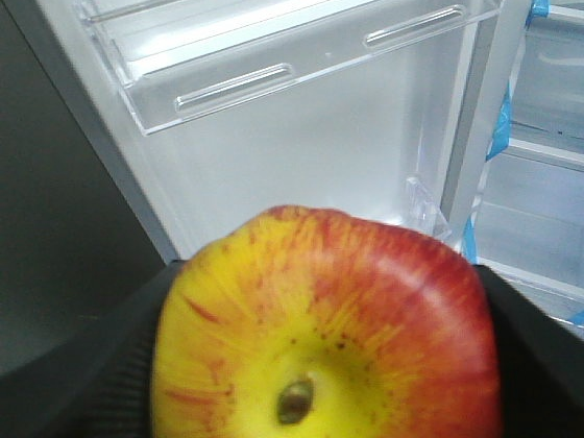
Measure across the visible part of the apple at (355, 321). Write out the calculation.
Actual span ≈ 5.9 cm
Edges: (160, 321), (490, 321)
Span in pixels = 490 − 160 = 330 px
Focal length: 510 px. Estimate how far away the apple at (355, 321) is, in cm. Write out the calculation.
Distance = focal length × actual span / span in pixels = 510 × 5.9 / 330 = 9.1 cm
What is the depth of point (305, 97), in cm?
47.4
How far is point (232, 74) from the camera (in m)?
0.355
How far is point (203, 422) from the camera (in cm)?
8.4
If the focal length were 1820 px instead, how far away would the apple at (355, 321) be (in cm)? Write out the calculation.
Distance = focal length × actual span / span in pixels = 1820 × 5.9 / 330 = 32.5 cm
